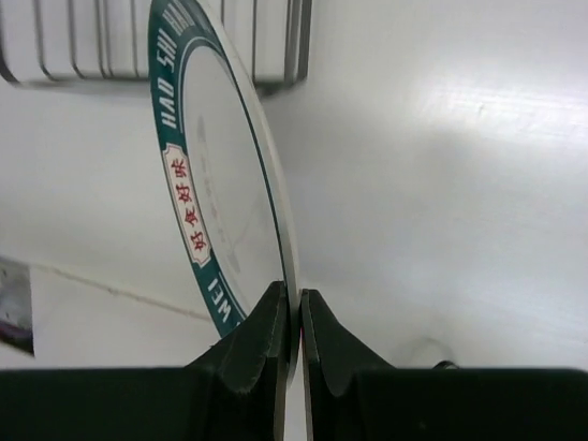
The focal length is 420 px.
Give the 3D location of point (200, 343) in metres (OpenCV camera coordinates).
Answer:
(-0.104, 0.137, 0.467)

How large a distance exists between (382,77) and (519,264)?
0.621ft

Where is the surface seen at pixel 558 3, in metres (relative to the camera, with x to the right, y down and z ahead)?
(0.186, -0.153, 0.296)

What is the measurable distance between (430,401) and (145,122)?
0.446 m

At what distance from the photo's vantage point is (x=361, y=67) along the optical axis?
349 mm

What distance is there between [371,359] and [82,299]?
0.517m

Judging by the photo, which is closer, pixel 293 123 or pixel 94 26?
pixel 293 123

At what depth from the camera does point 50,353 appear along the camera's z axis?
1.818 ft

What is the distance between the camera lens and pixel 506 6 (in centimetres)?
30.6

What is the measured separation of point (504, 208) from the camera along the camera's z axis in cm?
33.5

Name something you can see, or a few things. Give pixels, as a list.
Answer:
- teal-rimmed plate [219,185]

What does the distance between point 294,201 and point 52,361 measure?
0.416 m

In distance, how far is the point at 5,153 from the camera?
507 mm

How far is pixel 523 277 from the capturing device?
34.1 cm

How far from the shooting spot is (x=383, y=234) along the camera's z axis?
37.2 centimetres

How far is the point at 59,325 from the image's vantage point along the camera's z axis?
1.762 ft

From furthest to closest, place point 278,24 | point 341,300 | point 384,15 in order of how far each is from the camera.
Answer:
point 341,300
point 278,24
point 384,15

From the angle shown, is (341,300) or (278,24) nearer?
(278,24)
